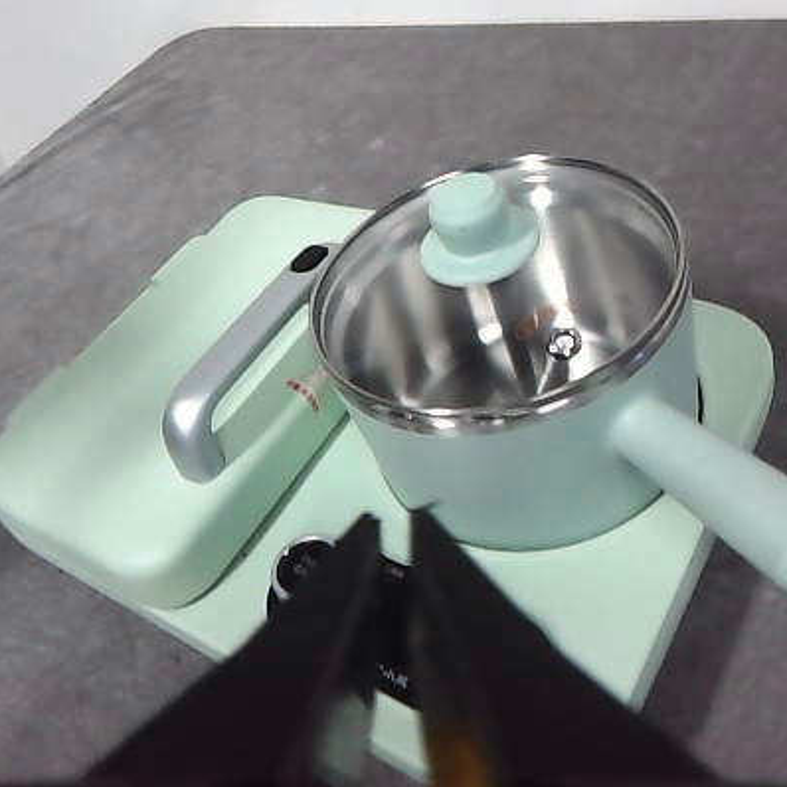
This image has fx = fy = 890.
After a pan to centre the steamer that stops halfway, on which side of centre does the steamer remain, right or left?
right
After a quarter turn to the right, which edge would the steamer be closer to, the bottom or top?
bottom
